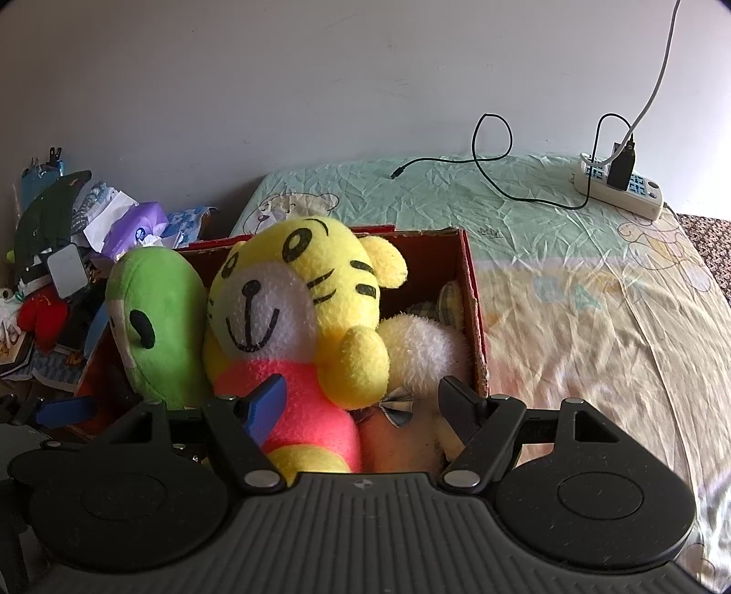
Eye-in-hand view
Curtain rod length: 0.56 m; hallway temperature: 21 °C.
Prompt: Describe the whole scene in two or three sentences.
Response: A dark gripper reaches toward an open red-edged box packed with soft toys, including a yellow one with black stripes and a green one. To the right is a surface covered with a pale printed sheet, with a white power strip and a black cable near the plain wall. Assorted clutter is piled up on the left.

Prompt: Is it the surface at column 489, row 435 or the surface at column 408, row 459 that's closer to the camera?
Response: The surface at column 489, row 435

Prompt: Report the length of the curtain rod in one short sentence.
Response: The curtain rod is 0.56 m long.

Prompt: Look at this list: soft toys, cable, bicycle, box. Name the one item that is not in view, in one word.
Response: Bicycle

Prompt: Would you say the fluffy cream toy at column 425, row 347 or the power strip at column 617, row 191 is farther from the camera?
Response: The power strip

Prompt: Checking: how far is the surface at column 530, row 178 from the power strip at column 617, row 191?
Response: 0.155 metres

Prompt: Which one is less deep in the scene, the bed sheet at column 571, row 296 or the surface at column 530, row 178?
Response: The bed sheet at column 571, row 296

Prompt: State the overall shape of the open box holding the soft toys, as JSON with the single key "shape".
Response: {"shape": "rectangular"}

